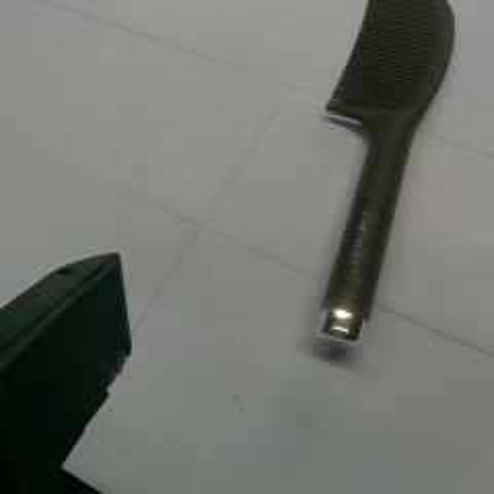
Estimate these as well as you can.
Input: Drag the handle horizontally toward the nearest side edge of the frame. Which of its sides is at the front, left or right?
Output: right
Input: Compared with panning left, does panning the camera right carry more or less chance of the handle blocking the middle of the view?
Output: more
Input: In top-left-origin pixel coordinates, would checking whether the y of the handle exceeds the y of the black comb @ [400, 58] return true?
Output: yes
